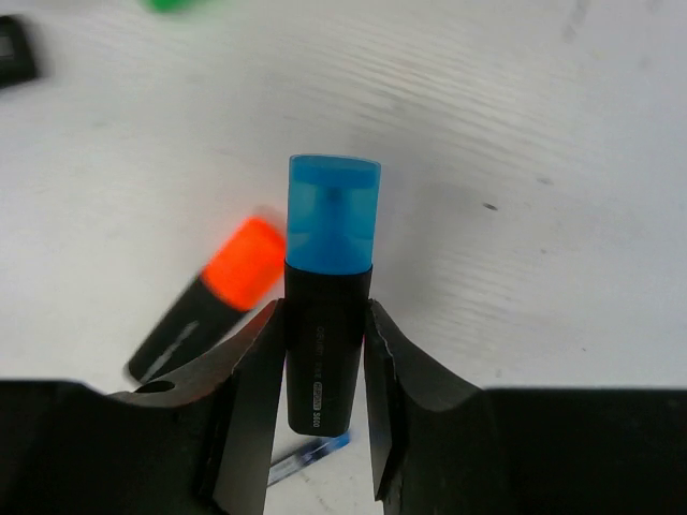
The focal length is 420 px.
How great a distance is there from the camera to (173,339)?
198 mm

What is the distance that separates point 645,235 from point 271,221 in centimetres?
15.5

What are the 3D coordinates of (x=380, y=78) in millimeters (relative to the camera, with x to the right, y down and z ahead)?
(15, -73, 166)

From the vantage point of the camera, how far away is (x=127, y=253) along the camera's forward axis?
0.671 ft

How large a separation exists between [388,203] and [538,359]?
97 millimetres

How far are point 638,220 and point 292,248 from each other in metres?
0.137

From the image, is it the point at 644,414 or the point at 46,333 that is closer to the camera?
the point at 644,414

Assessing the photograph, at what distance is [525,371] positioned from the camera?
0.189 meters

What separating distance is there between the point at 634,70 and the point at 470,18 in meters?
0.063

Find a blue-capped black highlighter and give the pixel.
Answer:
(327, 279)

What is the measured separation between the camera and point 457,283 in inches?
7.20

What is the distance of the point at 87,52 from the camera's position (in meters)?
0.181

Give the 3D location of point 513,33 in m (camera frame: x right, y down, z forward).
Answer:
(0.063, -0.085, 0.154)

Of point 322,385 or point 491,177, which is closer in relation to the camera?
point 322,385

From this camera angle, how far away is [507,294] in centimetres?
18.1

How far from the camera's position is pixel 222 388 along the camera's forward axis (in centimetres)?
7.3

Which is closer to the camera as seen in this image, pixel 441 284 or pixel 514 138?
pixel 514 138

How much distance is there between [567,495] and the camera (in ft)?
0.095
